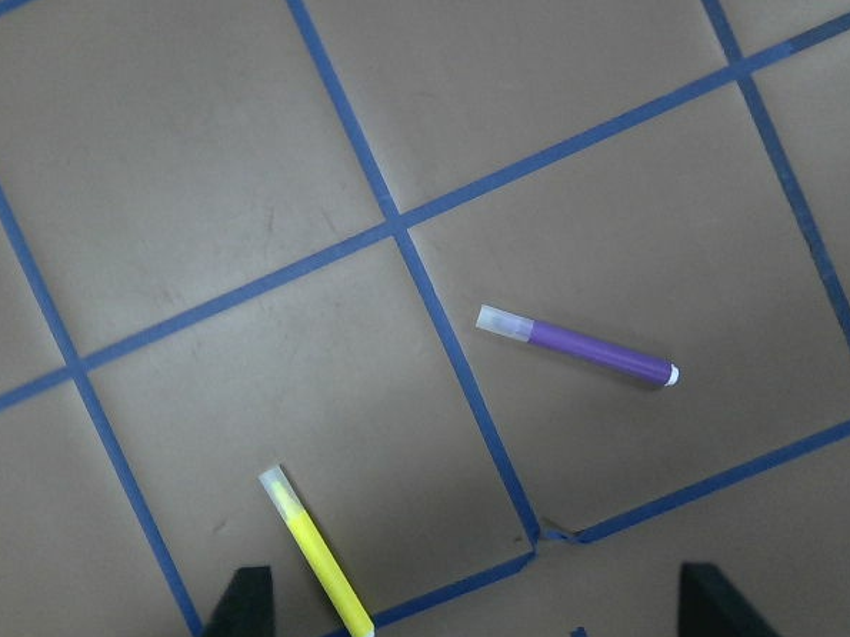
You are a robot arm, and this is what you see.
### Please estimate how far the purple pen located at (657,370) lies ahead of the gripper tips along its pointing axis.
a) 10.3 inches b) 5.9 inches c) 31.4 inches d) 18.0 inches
a)

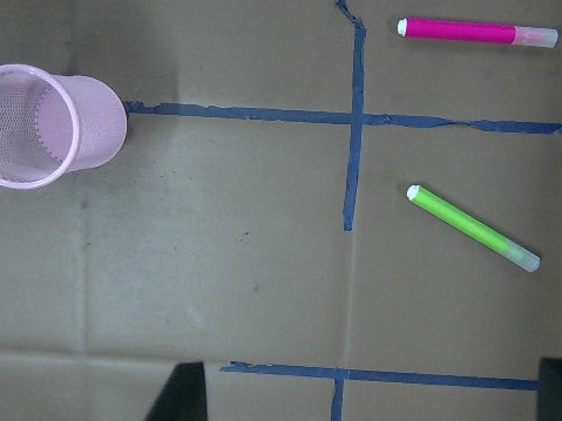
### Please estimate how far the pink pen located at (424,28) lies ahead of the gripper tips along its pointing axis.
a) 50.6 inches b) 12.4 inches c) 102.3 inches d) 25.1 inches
b)

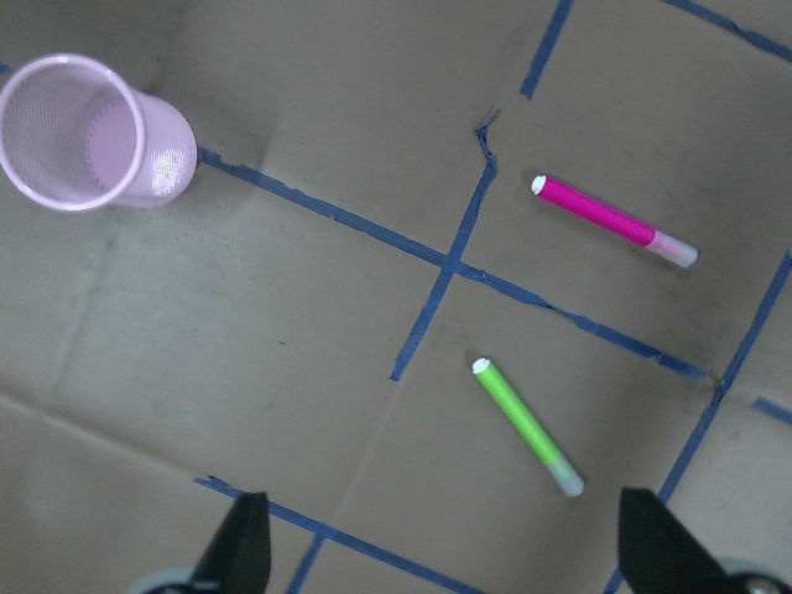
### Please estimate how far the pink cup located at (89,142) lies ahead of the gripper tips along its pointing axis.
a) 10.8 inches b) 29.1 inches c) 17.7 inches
a)

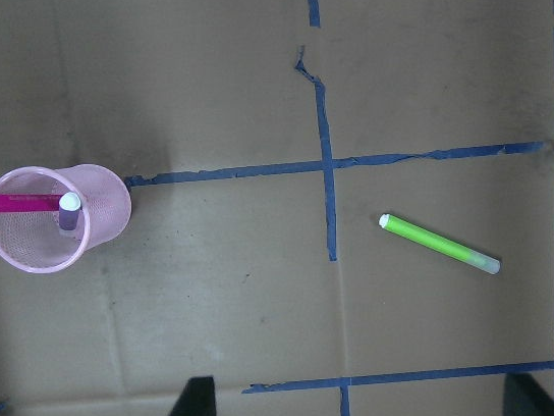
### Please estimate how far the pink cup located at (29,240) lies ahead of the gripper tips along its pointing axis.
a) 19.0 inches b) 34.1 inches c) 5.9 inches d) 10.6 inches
d)

